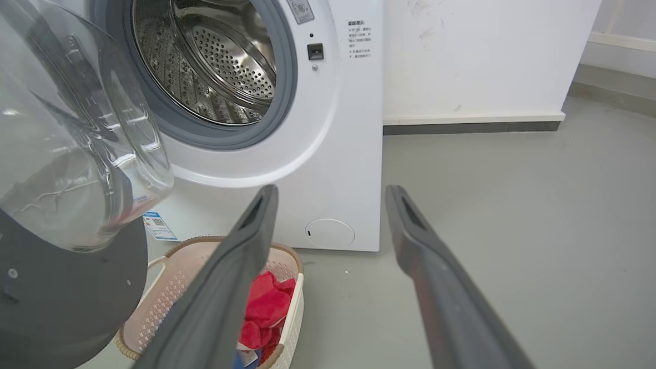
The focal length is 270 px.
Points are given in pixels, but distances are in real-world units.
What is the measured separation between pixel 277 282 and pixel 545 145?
3.321ft

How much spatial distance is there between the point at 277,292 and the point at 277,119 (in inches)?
12.12

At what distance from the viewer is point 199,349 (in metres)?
0.06

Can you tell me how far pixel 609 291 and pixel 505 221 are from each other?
0.803 ft

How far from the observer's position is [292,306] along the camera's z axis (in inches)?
17.26

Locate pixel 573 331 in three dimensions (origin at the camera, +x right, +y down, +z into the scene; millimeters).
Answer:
(472, 283, 516)

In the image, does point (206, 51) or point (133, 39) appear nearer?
point (133, 39)

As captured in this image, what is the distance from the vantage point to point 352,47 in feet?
1.21

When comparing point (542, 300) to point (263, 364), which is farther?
point (542, 300)

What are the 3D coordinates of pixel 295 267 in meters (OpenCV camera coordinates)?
(-0.064, 0.161, 0.535)

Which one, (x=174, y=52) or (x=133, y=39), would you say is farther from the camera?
(x=174, y=52)

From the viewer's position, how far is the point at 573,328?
520 mm

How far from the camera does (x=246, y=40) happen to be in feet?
2.44

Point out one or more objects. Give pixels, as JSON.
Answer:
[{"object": "clear domed window", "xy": [57, 136]}]

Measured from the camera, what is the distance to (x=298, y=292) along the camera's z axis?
0.46m

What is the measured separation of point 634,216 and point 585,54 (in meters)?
0.87

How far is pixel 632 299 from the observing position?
54.2 cm

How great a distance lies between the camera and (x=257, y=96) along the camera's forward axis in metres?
0.85
